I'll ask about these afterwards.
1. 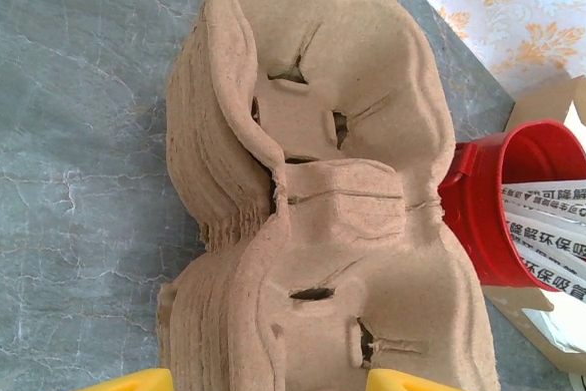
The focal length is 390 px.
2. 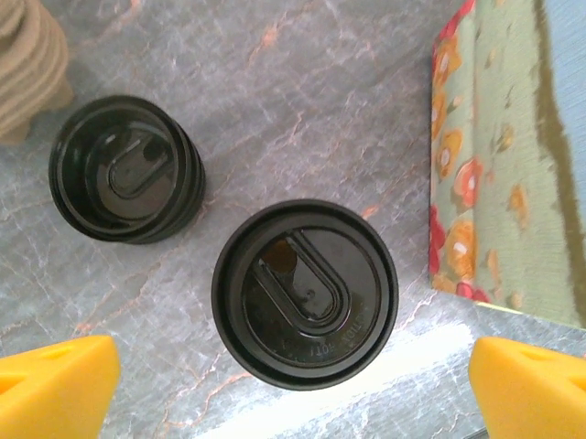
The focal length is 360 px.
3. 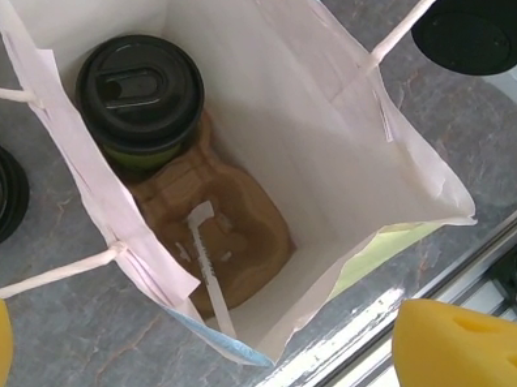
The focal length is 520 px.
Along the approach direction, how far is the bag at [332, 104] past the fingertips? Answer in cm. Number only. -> 17.9
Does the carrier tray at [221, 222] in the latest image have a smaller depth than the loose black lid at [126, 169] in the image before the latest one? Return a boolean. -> False
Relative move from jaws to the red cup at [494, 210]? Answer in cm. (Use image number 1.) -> right: 10.9, up: 0.3 and forward: 11.0
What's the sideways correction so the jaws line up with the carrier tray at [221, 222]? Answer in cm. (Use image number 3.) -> right: 1.7
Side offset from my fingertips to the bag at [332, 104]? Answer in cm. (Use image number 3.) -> right: 6.8
